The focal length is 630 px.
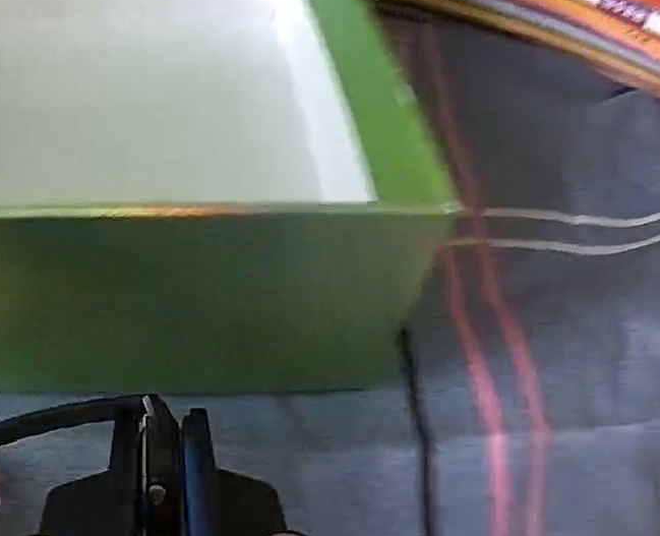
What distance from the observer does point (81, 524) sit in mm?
77

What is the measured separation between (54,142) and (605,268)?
214 mm

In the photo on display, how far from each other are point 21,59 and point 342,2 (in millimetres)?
154

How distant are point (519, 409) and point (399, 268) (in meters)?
0.07

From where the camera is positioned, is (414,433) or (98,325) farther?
(414,433)

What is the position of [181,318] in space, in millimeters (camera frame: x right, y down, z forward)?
(-32, 11, 134)

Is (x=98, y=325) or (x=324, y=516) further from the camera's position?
(x=324, y=516)

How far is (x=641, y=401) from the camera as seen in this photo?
19.1 centimetres

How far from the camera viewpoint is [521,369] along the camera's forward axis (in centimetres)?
18.2

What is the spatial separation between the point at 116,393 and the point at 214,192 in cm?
8.0

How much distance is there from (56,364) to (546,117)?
0.757ft

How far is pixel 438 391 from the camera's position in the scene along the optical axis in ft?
0.59

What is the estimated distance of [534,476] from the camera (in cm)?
16.6

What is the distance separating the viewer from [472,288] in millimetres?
210

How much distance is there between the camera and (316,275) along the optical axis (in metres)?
0.13

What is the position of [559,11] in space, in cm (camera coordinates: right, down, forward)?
(13.3, -13.6, 30.8)

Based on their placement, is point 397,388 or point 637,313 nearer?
point 397,388

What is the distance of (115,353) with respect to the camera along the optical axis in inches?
5.59

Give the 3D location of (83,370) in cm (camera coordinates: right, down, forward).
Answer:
(-6.1, 2.6, 14.6)

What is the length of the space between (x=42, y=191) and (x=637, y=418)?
0.22 meters

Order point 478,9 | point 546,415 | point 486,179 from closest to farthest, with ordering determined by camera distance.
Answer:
1. point 546,415
2. point 486,179
3. point 478,9

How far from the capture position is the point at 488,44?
11.61 inches

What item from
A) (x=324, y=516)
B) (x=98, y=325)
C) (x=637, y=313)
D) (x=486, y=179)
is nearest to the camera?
(x=98, y=325)
